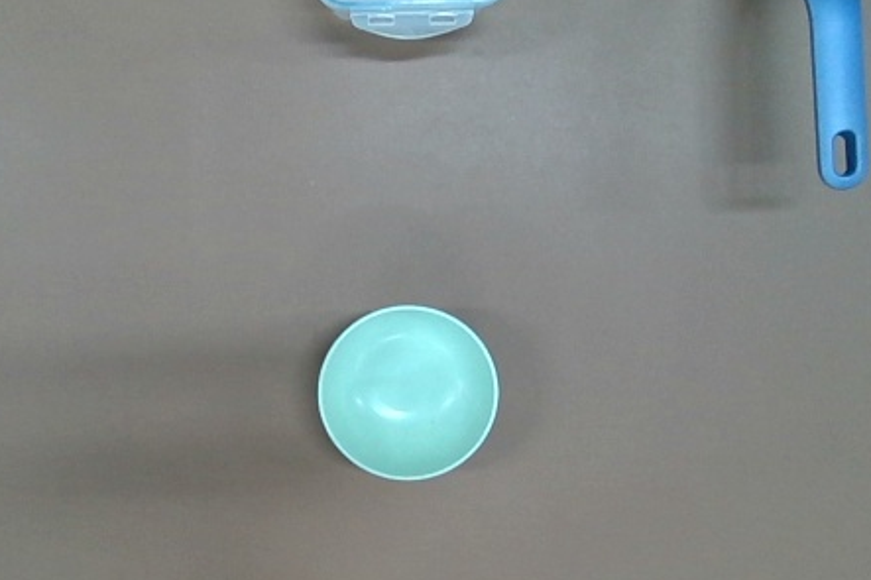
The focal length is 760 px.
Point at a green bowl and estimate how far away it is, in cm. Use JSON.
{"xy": [409, 380], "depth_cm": 61.3}
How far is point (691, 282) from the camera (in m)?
0.596
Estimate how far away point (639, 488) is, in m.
0.627
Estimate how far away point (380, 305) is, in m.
0.611
